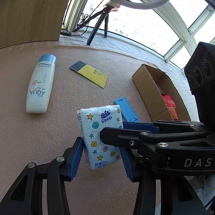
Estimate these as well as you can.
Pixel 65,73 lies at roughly 21.2 centimetres from the camera.
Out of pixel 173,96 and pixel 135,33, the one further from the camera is pixel 135,33.
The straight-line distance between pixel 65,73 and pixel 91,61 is 9.6 centimetres.
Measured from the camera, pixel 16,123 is 11.6 centimetres away.
